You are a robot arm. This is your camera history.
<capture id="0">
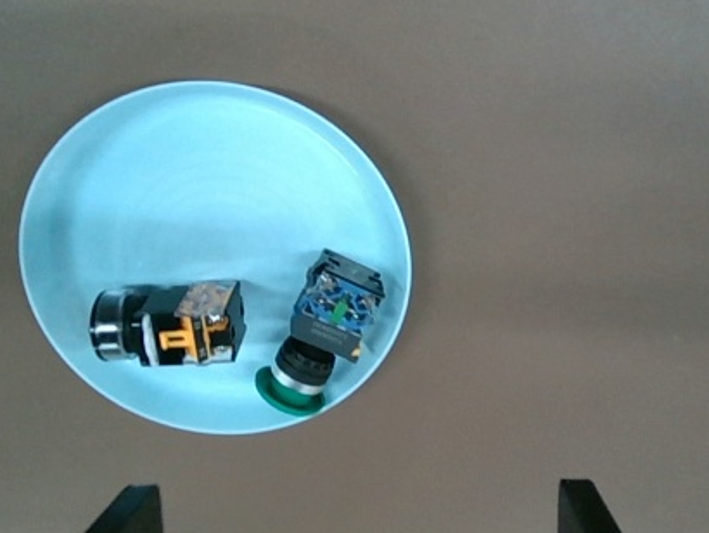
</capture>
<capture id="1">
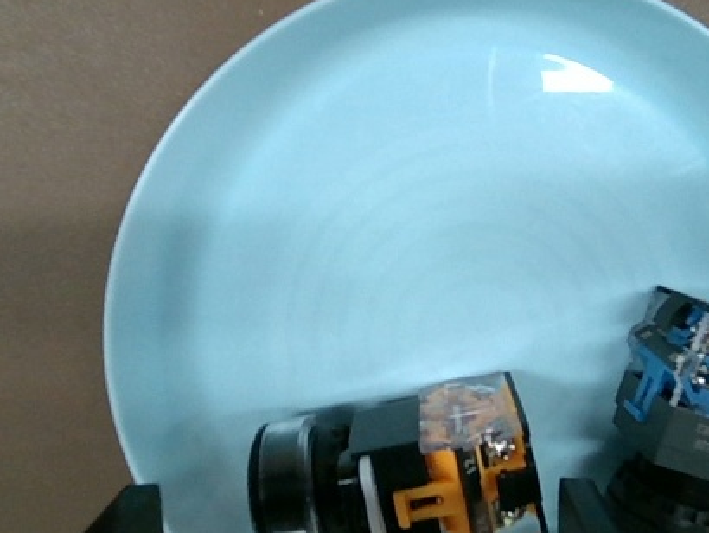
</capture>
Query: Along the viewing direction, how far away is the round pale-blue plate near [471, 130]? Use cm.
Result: Roughly 16.9 cm
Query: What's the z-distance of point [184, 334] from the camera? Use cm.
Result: Roughly 18.0 cm
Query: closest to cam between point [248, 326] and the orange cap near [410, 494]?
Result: The orange cap near [410, 494]
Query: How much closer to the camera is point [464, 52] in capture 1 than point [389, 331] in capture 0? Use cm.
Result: 17.7 cm
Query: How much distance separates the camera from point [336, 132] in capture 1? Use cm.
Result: Roughly 17.1 cm
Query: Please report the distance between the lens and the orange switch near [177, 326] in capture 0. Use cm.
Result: Roughly 32.2 cm
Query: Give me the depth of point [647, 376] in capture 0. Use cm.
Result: Roughly 37.5 cm
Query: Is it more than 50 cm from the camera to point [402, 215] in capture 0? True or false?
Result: False
